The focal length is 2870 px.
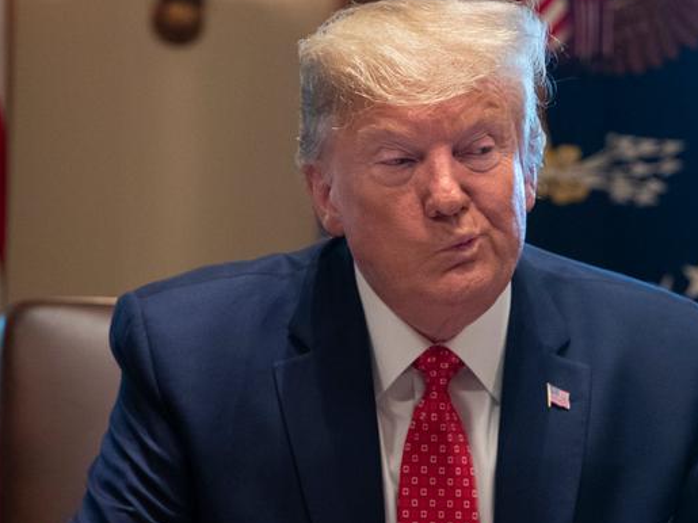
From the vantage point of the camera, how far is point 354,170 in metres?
3.70

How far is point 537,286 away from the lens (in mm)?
4112

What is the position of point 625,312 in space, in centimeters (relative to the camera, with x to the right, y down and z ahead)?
(39, 7, 408)

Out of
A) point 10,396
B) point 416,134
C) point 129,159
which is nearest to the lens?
point 416,134

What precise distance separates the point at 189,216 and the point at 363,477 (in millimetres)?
3651

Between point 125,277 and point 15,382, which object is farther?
point 125,277

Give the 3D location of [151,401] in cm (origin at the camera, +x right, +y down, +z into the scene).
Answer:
(-27, 19, 386)

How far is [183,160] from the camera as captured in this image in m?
7.29

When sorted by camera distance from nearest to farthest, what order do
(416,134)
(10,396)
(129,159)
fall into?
(416,134)
(10,396)
(129,159)

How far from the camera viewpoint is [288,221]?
24.2 ft

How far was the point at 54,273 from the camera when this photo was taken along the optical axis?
284 inches

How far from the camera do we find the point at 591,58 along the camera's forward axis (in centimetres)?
718

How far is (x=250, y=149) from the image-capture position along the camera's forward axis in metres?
7.35

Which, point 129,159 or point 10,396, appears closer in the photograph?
point 10,396

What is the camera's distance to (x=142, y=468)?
12.3 feet

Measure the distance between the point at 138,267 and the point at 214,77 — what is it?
1.70 feet

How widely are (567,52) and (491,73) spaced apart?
3.55m

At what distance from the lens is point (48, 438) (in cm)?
436

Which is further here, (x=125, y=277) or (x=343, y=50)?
(x=125, y=277)

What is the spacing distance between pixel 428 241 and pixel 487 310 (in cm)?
34

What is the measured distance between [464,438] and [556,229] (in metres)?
3.49

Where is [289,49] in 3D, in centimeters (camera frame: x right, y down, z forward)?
(-15, -54, 736)

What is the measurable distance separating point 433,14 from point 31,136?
356 centimetres
